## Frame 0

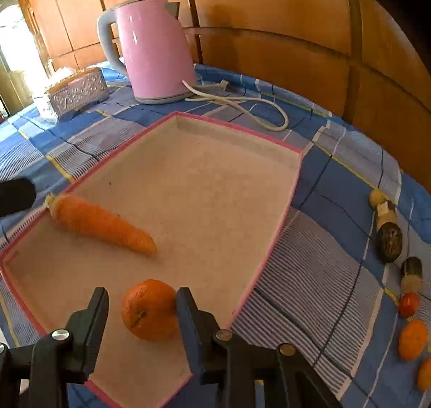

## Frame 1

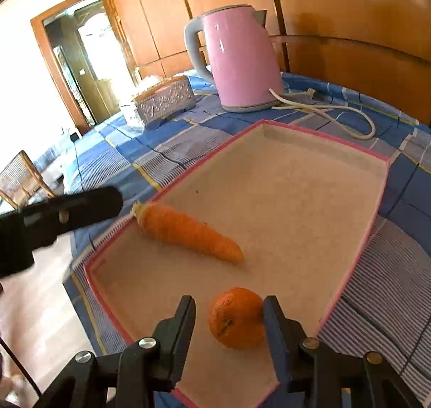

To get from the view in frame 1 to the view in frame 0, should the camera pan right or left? Right
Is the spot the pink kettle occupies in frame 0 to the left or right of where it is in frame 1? Left
